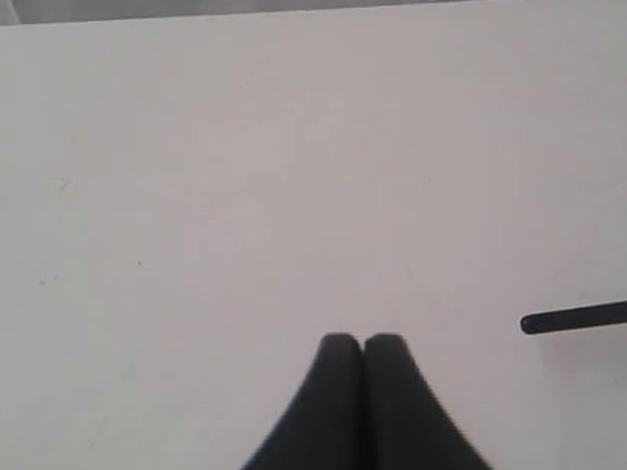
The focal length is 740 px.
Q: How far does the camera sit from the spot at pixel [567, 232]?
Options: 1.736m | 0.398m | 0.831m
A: 0.398m
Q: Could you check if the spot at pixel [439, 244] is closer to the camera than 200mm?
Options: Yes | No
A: No
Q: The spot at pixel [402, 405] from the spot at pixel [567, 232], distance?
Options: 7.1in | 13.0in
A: 13.0in
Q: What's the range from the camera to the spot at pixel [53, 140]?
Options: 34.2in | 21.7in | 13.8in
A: 21.7in
